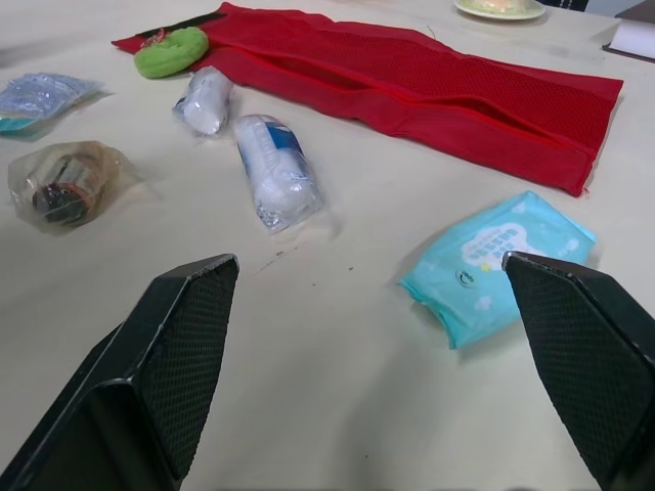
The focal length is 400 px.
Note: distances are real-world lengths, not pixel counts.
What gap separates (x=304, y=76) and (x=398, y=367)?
28.7cm

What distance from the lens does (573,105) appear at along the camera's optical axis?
329 mm

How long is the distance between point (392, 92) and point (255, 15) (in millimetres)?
264

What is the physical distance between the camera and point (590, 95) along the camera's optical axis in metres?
0.342

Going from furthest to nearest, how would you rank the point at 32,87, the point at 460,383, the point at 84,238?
1. the point at 32,87
2. the point at 84,238
3. the point at 460,383

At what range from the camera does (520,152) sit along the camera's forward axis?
278 mm

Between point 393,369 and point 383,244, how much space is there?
0.249ft

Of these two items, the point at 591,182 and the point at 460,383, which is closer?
the point at 460,383

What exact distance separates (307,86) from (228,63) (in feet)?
0.296

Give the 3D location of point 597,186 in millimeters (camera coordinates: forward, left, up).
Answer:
(266, -179, 38)

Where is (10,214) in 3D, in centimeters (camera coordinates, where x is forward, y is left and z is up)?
(24.1, 19.4, 1.8)

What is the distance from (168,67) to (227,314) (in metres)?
0.363

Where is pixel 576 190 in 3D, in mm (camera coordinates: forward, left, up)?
(255, -159, 34)

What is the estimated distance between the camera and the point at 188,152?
0.291 metres

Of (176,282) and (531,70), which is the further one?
(531,70)

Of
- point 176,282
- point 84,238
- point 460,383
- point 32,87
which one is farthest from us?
point 32,87

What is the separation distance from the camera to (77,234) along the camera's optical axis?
0.228 m

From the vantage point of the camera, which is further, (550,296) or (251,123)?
(251,123)

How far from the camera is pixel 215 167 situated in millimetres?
278

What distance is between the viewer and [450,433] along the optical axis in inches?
5.77

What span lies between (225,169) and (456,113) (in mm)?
180

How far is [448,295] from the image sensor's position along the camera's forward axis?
6.51 inches

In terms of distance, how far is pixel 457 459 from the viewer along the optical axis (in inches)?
5.49
